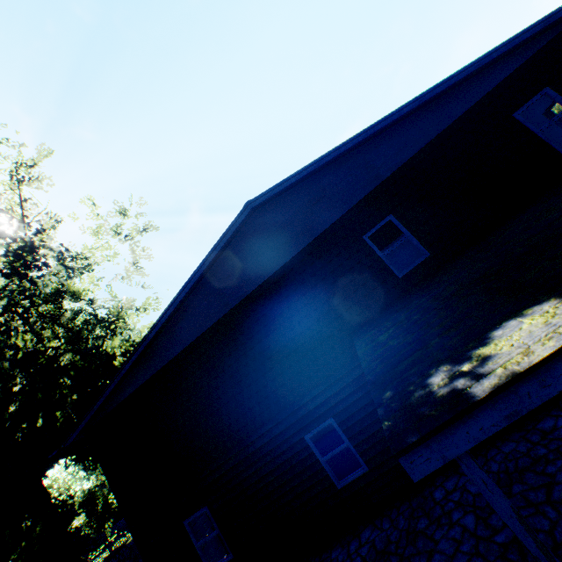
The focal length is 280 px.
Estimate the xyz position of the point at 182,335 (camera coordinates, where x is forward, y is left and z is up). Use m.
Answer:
(9.75, 3.43, -1.90)

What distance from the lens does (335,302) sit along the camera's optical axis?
8.38 meters

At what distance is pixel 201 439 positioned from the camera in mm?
9133

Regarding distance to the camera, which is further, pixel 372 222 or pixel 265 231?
pixel 265 231

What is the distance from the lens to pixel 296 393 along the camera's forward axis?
331 inches

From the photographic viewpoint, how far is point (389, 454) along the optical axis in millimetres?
7535

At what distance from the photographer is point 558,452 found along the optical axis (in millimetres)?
5480

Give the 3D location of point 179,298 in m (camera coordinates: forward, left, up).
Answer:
(9.34, 3.37, -0.57)

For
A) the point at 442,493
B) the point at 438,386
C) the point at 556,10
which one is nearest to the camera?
the point at 438,386

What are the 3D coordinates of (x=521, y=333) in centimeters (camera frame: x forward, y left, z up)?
(320, -273, -59)

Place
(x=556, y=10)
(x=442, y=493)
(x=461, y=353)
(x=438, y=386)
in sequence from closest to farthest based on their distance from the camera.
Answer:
1. (x=438, y=386)
2. (x=461, y=353)
3. (x=442, y=493)
4. (x=556, y=10)

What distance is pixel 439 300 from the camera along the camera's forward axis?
577 centimetres

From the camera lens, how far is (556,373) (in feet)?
8.93

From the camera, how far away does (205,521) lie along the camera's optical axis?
38.9ft

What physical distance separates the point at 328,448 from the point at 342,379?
882 cm

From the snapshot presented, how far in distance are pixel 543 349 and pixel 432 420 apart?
4.22 ft

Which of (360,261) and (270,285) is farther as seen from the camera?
(270,285)

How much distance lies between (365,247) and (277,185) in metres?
3.29

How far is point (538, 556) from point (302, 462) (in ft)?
19.7

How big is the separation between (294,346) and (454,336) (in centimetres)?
507

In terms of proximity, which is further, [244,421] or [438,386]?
[244,421]

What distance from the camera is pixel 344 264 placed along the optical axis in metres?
8.42

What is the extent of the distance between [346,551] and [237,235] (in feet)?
30.2
